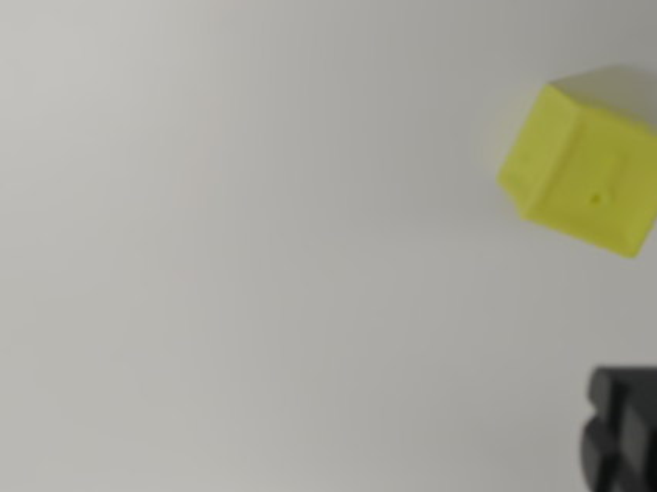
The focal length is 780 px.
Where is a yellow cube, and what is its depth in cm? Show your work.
Location: (587, 171)
Edge pixels: (568, 233), (616, 114)
Size in pixels = sqrt((616 - 568)**2 + (233 - 114)**2) = 128 px
Real size ~ 5.5 cm
Depth = focal length * real size / size in pixels = 780 * 5.5 / 128 = 33.5 cm
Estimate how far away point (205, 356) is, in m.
0.430
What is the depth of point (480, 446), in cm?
44.3
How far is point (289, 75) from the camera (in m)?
0.380
